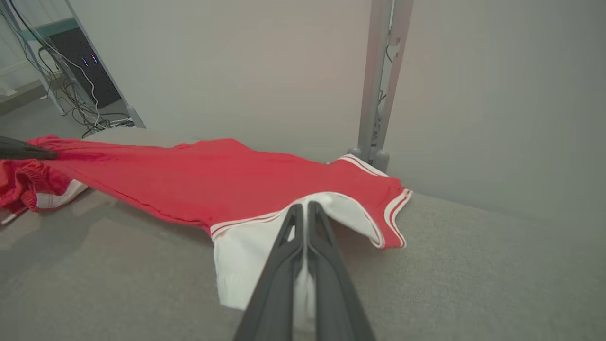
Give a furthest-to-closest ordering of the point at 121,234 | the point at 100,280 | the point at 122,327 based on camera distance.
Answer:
the point at 121,234 → the point at 100,280 → the point at 122,327

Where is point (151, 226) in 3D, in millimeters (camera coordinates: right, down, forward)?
(-220, 56, 343)

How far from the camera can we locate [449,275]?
27.0cm

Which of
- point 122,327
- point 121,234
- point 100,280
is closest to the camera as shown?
point 122,327

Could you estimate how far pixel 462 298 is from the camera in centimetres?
25.0

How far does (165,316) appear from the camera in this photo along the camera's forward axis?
0.247 m

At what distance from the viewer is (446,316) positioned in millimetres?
236

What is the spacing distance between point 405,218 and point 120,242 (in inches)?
16.03

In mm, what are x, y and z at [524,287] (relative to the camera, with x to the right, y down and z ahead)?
(256, 114, 256)

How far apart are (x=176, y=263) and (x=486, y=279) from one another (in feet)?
1.230

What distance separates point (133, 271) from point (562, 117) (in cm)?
63.0

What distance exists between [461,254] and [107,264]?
17.87 inches

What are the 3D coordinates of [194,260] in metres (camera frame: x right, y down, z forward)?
(-0.135, 0.092, 0.296)

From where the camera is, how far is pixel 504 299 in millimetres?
247

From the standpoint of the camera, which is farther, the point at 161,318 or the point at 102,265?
the point at 102,265

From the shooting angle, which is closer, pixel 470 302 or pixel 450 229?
pixel 470 302

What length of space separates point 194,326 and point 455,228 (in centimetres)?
33.4

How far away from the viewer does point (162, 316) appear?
0.813ft

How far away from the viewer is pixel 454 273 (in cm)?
27.1

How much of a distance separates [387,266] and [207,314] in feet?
0.687

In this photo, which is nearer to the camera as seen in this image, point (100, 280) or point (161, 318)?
point (161, 318)

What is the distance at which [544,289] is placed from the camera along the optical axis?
0.254 m

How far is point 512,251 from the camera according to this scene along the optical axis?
0.961ft
